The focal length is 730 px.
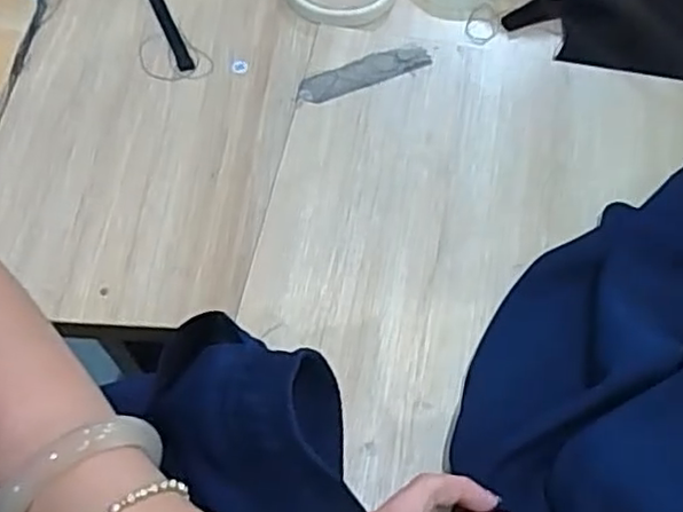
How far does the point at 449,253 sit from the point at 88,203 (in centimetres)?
25.4

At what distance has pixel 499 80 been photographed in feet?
1.706

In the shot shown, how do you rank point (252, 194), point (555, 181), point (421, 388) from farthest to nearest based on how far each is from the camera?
point (252, 194) > point (555, 181) > point (421, 388)

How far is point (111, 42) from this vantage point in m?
0.589

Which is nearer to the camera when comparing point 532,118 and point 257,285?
point 257,285

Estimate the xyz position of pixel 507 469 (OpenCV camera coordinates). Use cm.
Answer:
(8.3, 10.6, 35.5)

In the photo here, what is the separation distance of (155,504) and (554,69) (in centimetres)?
41.0

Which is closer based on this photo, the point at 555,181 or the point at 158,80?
the point at 555,181

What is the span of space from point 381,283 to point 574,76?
222mm

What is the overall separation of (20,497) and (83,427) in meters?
0.033

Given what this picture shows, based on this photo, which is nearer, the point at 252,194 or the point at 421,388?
the point at 421,388

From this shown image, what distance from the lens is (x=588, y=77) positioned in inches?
20.48

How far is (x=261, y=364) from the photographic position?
36.3 centimetres

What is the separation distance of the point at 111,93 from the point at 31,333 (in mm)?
291

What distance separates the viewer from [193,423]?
13.90 inches

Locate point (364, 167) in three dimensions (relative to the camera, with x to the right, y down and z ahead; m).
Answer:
(0.017, -0.058, 0.484)

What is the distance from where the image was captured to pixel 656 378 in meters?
0.358

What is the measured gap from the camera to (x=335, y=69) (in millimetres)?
525

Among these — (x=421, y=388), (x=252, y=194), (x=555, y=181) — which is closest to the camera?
(x=421, y=388)

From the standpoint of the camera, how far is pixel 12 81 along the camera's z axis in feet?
1.905

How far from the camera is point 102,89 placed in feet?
1.864

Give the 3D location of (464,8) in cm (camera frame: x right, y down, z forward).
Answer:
(10.6, -21.1, 61.5)

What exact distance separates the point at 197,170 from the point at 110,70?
113 millimetres
